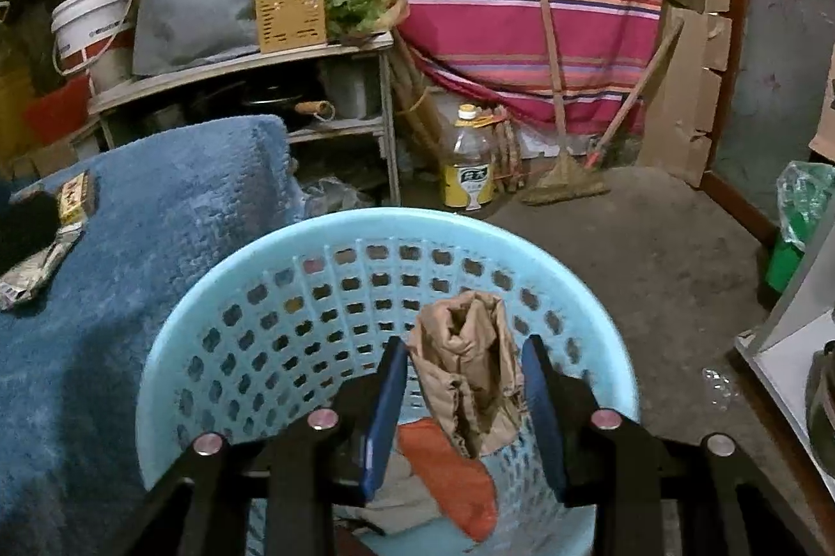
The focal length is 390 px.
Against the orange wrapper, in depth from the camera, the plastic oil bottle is farther.
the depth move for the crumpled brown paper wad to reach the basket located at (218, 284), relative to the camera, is farther
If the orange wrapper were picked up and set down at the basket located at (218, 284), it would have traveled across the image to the left.
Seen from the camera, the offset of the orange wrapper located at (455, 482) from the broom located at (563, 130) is 35.1 centimetres left, 60.5 centimetres down and 96.5 centimetres back.
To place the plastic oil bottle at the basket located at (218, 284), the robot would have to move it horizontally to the left in the image.
